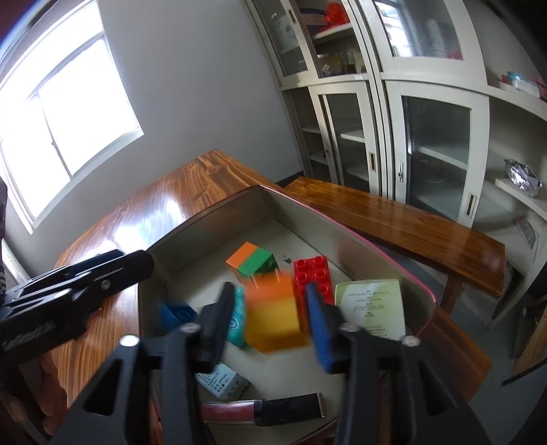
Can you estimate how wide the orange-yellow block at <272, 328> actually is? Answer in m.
0.027 metres

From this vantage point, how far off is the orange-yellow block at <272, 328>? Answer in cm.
9.6 centimetres

